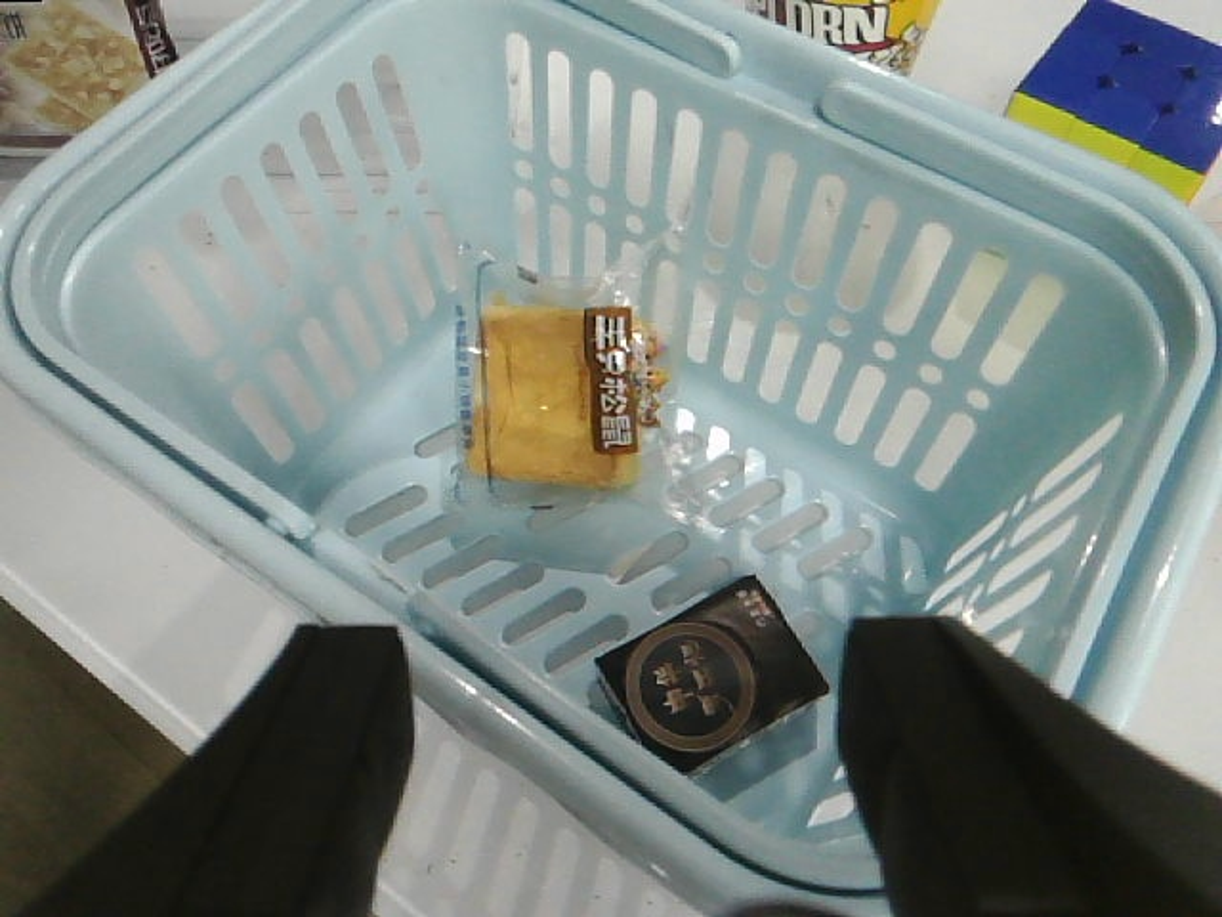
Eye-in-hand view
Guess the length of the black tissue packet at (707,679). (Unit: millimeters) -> Maybe 72 mm.
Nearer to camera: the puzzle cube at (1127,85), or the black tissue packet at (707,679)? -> The black tissue packet, by the look of it.
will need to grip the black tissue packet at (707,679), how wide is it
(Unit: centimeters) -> 5.1 cm wide.
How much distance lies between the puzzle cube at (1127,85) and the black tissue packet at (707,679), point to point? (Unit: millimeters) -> Roughly 329 mm.
